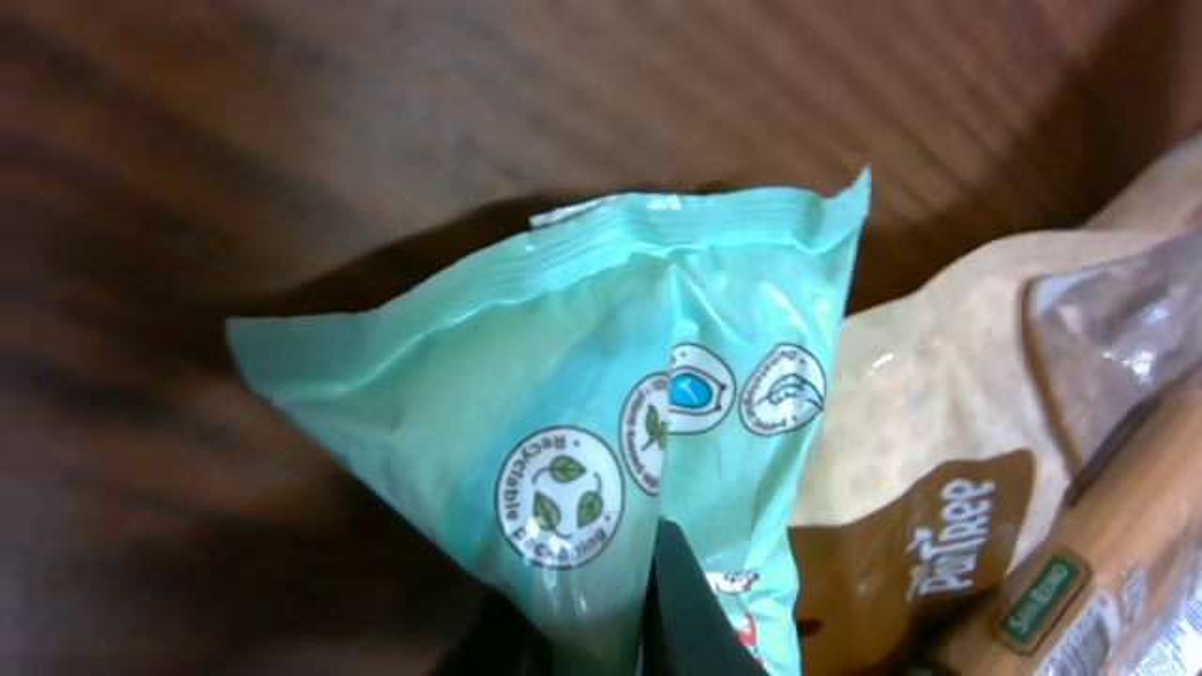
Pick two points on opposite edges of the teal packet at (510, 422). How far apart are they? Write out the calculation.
Actual span ~ 8.4 cm
Edges: (295, 422), (823, 422)
Span in pixels = 823 - 295 = 528 px
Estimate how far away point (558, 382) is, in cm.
8.0
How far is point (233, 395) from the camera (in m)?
0.077
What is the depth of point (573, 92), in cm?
9.1
